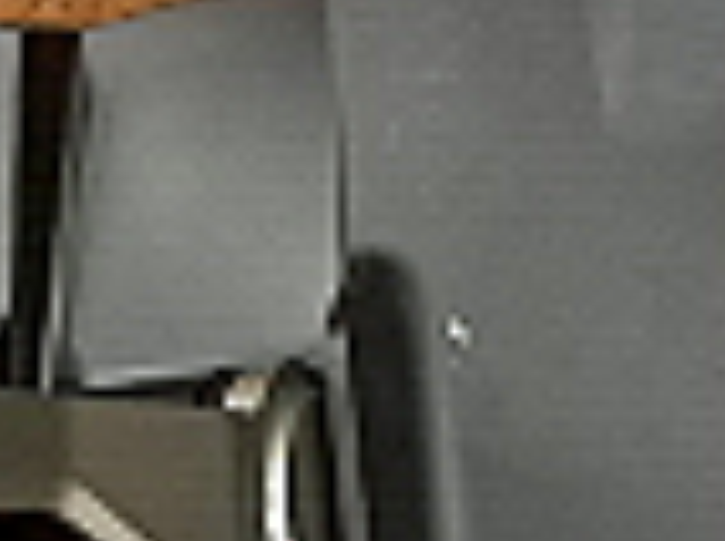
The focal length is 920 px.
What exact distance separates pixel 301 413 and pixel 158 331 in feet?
0.520

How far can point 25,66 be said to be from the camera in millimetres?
539

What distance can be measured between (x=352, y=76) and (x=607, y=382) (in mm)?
193

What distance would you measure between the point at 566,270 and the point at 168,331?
217mm

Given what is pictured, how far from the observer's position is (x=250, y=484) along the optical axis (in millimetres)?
343

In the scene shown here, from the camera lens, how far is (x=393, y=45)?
45.2 cm

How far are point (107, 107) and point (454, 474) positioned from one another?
1.013 feet

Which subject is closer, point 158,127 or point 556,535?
point 556,535

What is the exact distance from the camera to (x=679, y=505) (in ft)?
1.167

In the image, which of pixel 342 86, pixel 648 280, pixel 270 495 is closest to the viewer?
pixel 270 495

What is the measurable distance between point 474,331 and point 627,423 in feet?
0.243

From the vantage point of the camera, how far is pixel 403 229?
421mm

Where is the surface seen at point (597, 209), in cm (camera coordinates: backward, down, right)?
(-39.8, -2.6, 10.1)

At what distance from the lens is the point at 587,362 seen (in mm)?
380

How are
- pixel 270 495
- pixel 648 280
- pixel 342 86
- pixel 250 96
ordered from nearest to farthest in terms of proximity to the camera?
pixel 270 495
pixel 648 280
pixel 342 86
pixel 250 96

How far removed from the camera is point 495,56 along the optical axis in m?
0.433

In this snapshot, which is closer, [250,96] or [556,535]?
[556,535]

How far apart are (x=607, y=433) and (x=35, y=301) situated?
31.3 centimetres

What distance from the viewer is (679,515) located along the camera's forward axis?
1.163 feet

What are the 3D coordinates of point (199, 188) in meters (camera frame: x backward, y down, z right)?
(-0.512, -0.044, -0.089)

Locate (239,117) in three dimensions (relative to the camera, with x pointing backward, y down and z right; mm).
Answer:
(-515, -83, -66)

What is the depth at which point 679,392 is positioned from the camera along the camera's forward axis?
36.8cm

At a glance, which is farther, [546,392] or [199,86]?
[199,86]
